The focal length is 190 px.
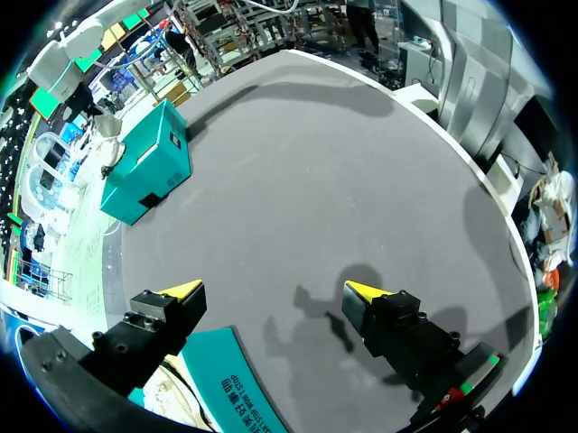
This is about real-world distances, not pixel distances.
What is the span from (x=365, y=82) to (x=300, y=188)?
1.490 feet

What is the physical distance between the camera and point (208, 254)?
369 millimetres

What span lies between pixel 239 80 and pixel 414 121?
70.5 cm

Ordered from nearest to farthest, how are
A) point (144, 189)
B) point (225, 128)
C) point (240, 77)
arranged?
point (144, 189) → point (225, 128) → point (240, 77)

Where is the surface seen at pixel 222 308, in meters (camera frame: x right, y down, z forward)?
(-0.110, 0.175, 0.315)

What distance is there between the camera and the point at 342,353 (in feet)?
0.76

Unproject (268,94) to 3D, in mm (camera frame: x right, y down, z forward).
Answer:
(-44, -406, 551)

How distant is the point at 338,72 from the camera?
522 mm

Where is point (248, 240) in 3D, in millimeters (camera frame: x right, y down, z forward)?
(-62, 48, 356)

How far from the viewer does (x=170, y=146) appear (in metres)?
0.42

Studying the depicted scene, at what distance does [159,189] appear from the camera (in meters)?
0.46

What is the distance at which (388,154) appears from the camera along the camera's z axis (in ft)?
1.13

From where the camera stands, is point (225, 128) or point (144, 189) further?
point (225, 128)

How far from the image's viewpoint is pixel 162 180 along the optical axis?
443 millimetres

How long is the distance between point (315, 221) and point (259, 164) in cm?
19.0

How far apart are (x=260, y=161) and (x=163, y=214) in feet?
1.01

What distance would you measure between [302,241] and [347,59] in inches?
114.91

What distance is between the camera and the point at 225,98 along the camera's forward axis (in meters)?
0.63

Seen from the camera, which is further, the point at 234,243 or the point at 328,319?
the point at 234,243

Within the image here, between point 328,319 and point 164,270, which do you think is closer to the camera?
point 328,319

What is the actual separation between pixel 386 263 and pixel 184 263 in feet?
1.31

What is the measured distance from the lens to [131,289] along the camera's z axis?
1.306 feet

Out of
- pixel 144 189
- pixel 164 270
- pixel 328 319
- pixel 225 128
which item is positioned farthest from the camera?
pixel 225 128
